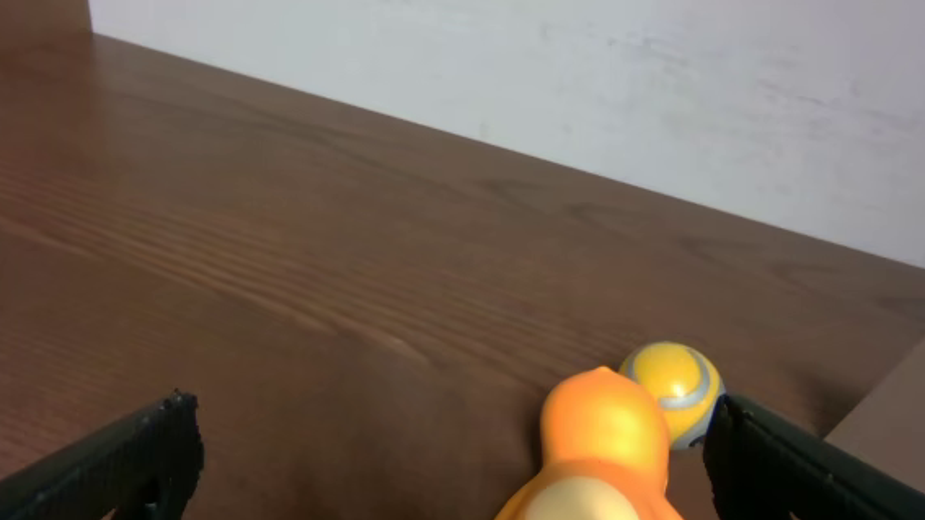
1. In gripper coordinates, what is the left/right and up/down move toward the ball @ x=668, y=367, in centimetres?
Right: 12 cm, down: 12 cm
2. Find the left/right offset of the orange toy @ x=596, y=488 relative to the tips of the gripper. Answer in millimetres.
Right: 58 mm
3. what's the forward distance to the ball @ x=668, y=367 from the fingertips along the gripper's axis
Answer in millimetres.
Approximately 153 mm
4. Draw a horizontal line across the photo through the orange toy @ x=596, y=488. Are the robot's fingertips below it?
No
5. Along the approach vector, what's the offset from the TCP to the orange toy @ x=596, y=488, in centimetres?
Approximately 7 cm
